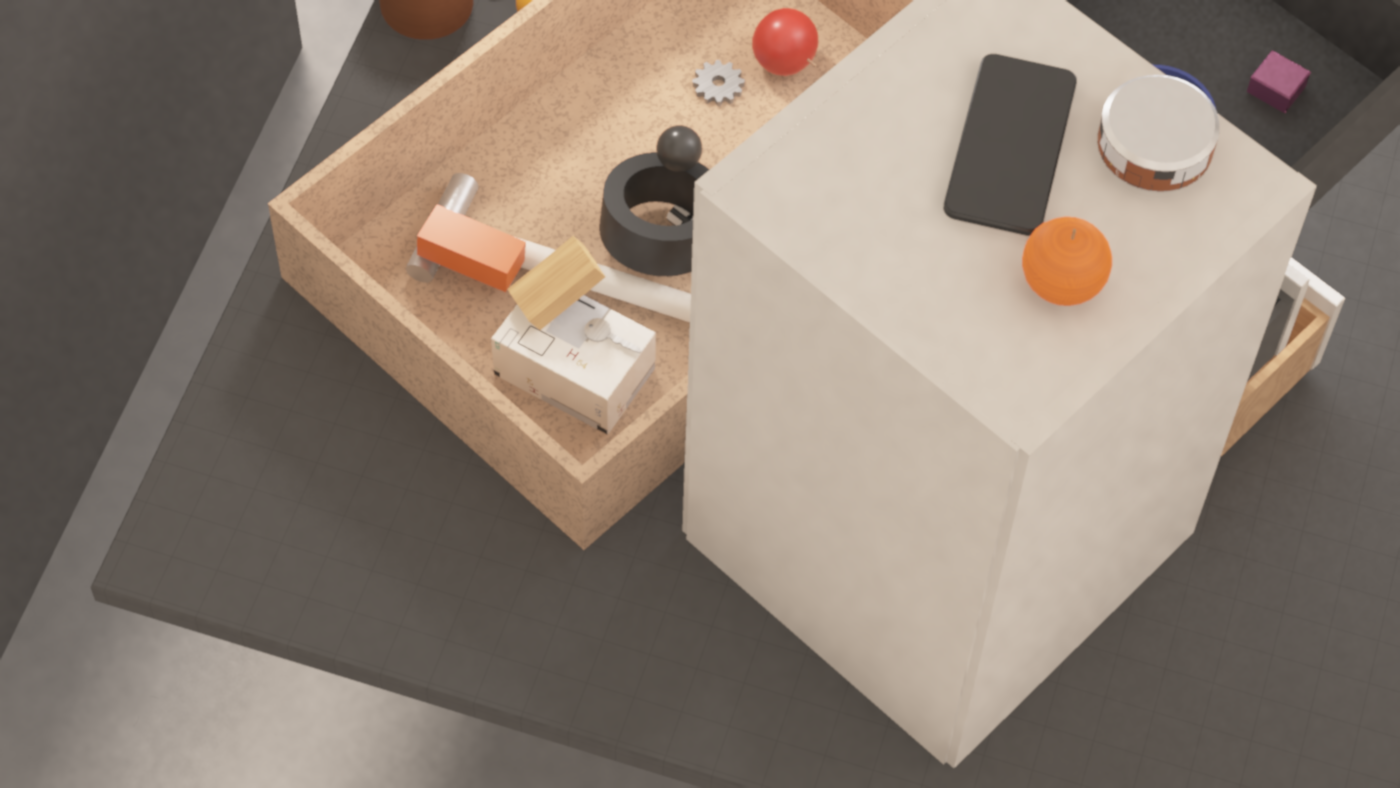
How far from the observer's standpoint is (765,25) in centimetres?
278.7

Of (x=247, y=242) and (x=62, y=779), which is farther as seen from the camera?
(x=247, y=242)

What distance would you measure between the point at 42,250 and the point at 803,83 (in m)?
0.793

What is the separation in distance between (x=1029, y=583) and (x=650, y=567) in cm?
43.0

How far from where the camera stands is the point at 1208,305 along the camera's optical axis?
211.1 cm

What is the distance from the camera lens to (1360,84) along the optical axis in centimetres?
233.2

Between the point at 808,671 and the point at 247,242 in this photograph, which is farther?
the point at 247,242

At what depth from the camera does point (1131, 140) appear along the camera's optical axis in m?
2.100

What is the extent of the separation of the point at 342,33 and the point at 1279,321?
154.8 centimetres

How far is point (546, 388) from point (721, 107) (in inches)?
14.50

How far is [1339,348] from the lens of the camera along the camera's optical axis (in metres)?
2.687

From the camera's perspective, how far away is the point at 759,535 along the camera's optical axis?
2.443 metres

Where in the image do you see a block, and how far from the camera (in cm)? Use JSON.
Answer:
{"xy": [471, 248], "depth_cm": 265.2}

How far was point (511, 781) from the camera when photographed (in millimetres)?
3116

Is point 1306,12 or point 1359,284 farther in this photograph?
point 1359,284

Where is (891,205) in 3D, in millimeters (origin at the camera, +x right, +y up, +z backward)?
(138, 136, -2109)

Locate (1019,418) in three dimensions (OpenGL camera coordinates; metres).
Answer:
(0.221, -0.017, -2.020)

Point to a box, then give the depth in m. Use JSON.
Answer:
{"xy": [576, 362], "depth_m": 2.585}

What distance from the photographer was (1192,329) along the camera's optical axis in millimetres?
2121
